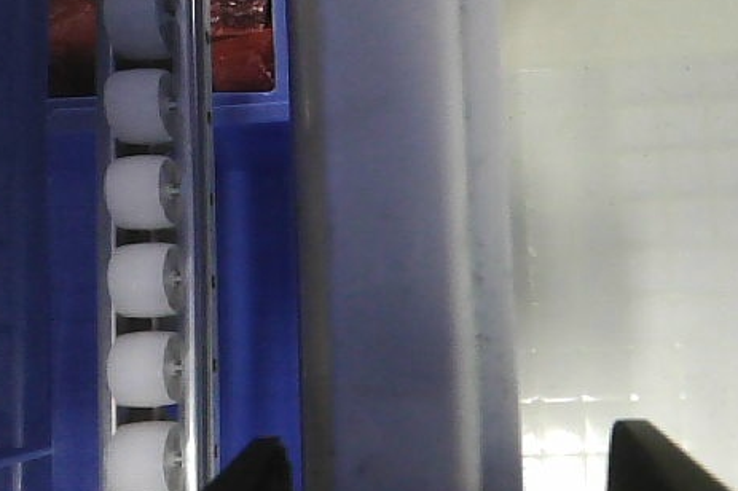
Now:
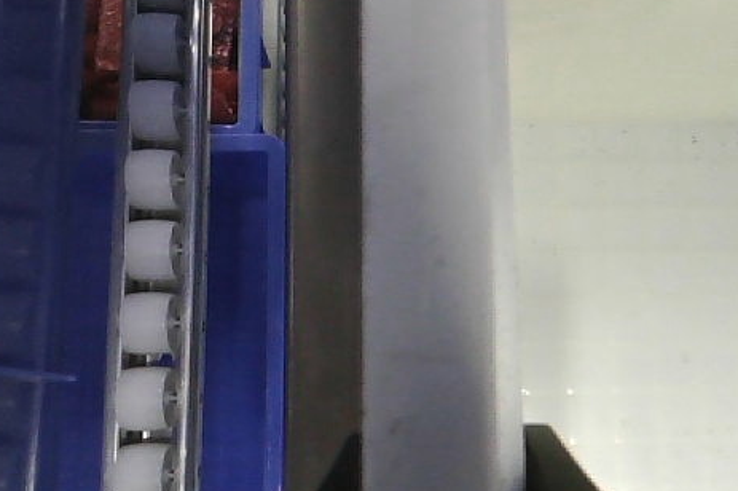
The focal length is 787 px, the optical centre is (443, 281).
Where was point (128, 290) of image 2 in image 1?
[119, 331]
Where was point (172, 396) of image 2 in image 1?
[177, 456]
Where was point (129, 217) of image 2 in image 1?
[116, 242]
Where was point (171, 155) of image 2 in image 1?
[160, 162]
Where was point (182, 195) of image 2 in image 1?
[177, 210]
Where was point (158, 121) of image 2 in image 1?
[144, 120]
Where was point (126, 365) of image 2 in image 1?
[121, 420]
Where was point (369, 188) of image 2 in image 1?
moved
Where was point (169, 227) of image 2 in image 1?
[163, 251]
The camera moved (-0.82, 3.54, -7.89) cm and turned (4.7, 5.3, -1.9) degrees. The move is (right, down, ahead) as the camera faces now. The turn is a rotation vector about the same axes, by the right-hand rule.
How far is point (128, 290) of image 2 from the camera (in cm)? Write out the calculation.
Match in image 1: (119, 331)
Lens distortion: small
Corrected for the turn = (119, 331) rotated by (-4.7, -5.3, 1.9) degrees = (24, 387)
Parallax in x = 24 - 128 = -104 px
Pixels from centre = 24 - 443 = -419 px
Depth = (focal length · move right - pixels from centre · move ahead) / parallax = (787 · (-0.82) - (-419) · (-7.89)) / (-104) = (-645.34 - 3305.91) / (-104) = -3951.25 / (-104) = 38.0 cm
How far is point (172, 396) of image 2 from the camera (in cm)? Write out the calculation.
Match in image 1: (177, 456)
Lens distortion: small
Corrected for the turn = (177, 456) rotated by (-4.7, -5.3, 1.9) degrees = (79, 522)
Parallax in y = 522 - 396 = 126 px
Pixels from centre = 522 - 281 = 241 px
Depth = (focal length · move down - pixels from centre · move ahead) / parallax = (787 · 3.54 - 241 · (-7.89)) / 126 = (2785.98 - (-1901.49)) / 126 = 4687.47 / 126 = 37.2 cm
